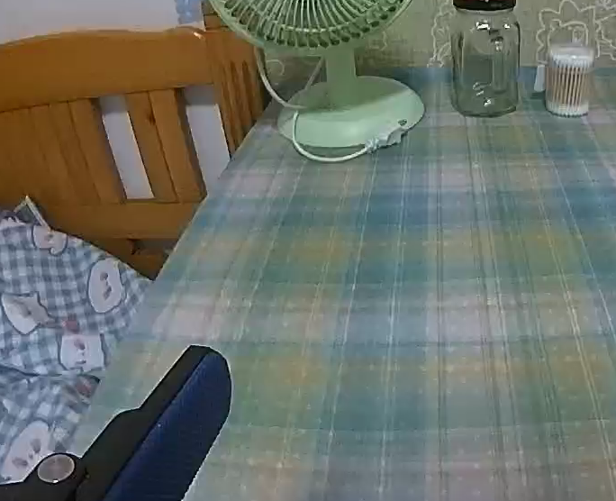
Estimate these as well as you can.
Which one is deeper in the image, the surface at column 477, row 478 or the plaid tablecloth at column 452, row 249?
plaid tablecloth at column 452, row 249
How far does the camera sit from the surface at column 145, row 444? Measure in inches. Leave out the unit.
3.4
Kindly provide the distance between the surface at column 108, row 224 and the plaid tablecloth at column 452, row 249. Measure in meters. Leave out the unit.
0.740
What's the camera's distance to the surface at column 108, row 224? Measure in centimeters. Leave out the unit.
97.9
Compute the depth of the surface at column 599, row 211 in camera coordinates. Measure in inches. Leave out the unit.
16.8
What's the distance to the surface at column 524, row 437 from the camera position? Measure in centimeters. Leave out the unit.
27.7
